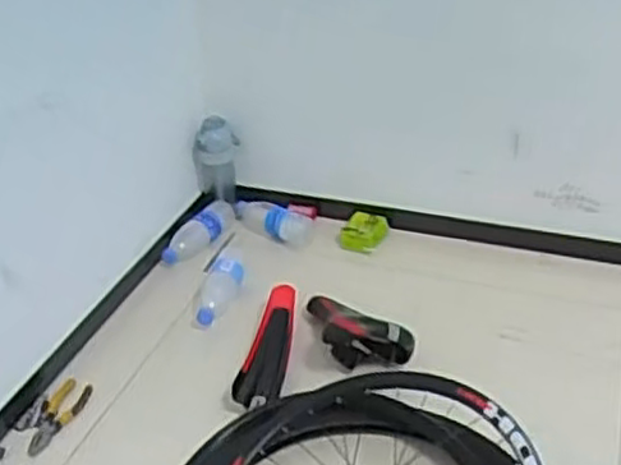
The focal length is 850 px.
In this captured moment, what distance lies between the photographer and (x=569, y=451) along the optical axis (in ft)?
4.891

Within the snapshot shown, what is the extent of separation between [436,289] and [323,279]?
21.4 cm

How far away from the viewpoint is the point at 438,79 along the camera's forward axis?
5.708ft

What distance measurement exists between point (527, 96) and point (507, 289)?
14.82 inches

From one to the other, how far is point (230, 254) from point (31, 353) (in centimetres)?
42.4

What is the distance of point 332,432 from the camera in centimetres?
132.3

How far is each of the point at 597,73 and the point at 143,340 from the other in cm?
96.7

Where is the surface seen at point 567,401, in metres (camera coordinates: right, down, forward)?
(0.440, 0.288, 1.496)

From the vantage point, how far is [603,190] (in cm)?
168.0

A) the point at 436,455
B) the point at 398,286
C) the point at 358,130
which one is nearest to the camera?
the point at 436,455

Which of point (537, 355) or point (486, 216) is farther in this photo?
point (486, 216)

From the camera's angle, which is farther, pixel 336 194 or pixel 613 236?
pixel 336 194

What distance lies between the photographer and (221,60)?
5.622 ft

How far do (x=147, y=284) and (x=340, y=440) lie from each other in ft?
1.815

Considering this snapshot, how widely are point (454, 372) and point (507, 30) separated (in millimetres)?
643

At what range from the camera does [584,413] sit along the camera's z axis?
4.901 feet

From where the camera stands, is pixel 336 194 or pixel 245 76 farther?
pixel 336 194

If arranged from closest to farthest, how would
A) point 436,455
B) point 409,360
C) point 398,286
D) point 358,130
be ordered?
point 436,455
point 409,360
point 398,286
point 358,130

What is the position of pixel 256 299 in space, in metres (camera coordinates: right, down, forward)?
(-0.106, 0.129, 1.651)

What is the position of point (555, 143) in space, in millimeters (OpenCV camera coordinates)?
(481, -176, 1685)

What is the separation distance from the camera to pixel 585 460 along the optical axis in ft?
4.878

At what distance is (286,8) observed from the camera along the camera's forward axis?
64.01 inches

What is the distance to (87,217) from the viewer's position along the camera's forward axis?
1.654 m
